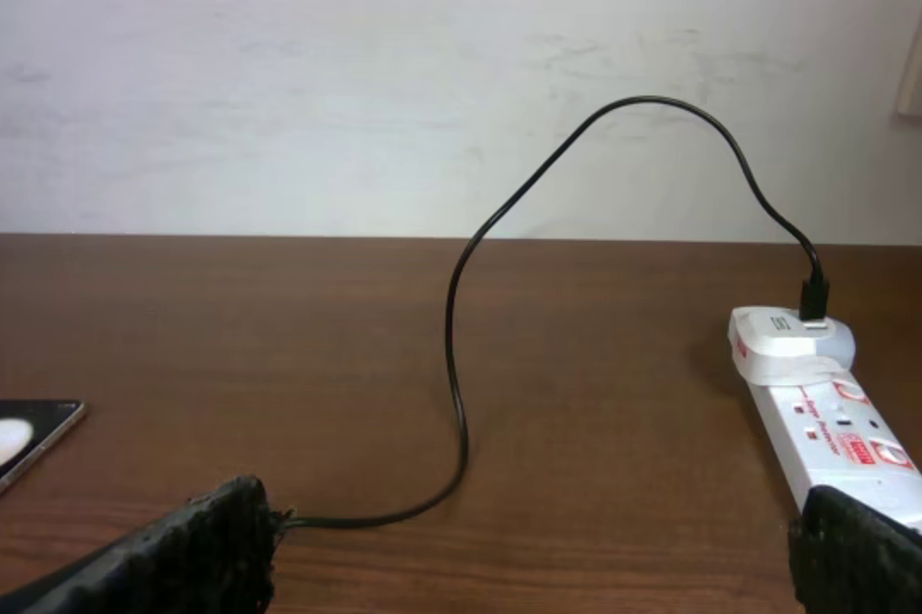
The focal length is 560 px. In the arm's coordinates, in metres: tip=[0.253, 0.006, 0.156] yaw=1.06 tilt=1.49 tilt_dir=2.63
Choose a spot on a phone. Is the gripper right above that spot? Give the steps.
Phone: at (31, 434)
Spot straight below the gripper: below the picture
Offset right in the picture ≈ -0.320 m
Offset up in the picture ≈ 0.191 m
Picture right, in the arm's axes = (cos(yaw), sin(yaw)) = (cos(1.06), sin(1.06)) = (0.489, 0.872)
Picture up, in the arm's axes = (-sin(yaw), cos(yaw)) = (-0.872, 0.489)
Move = offset right × picture right + offset up × picture up = -0.320 × (0.489, 0.872) + 0.191 × (-0.872, 0.489) = (-0.323, -0.186) m
Goal = tip + move = (0.253, 0.006) + (-0.323, -0.186) = (-0.070, -0.180) m
Length of the move = √((-0.323)² + (-0.186)²) = 0.373 m
Lined up (within 0.02 m)? 0.373 ≥ 0.02, so no
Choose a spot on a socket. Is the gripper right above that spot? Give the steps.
Socket: at (835, 425)
Spot straight below the gripper: below the picture
Offset right in the picture ≈ 0.169 m
Offset up in the picture ≈ 0.179 m
Picture right, in the arm's axes = (cos(yaw), sin(yaw)) = (cos(1.06), sin(1.06)) = (0.489, 0.872)
Picture up, in the arm's axes = (-sin(yaw), cos(yaw)) = (-0.872, 0.489)
Move = offset right × picture right + offset up × picture up = 0.169 × (0.489, 0.872) + 0.179 × (-0.872, 0.489) = (-0.073, 0.235) m
Goal = tip + move = (0.253, 0.006) + (-0.073, 0.235) = (0.180, 0.241) m
Length of the move = √((-0.073)² + 0.235²) = 0.246 m
Lined up (within 0.02 m)? 0.246 ≥ 0.02, so no
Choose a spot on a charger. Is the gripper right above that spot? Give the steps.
Charger: at (791, 345)
Spot straight below the gripper: below the picture
Offset right in the picture ≈ 0.152 m
Offset up in the picture ≈ 0.219 m
Picture right, in the arm's axes = (cos(yaw), sin(yaw)) = (cos(1.06), sin(1.06)) = (0.489, 0.872)
Picture up, in the arm's axes = (-sin(yaw), cos(yaw)) = (-0.872, 0.489)
Move = offset right × picture right + offset up × picture up = 0.152 × (0.489, 0.872) + 0.219 × (-0.872, 0.489) = (-0.117, 0.240) m
Goal = tip + move = (0.253, 0.006) + (-0.117, 0.240) = (0.136, 0.246) m
Length of the move = √((-0.117)² + 0.240²) = 0.267 m
Lined up (within 0.02 m)? 0.267 ≥ 0.02, so no
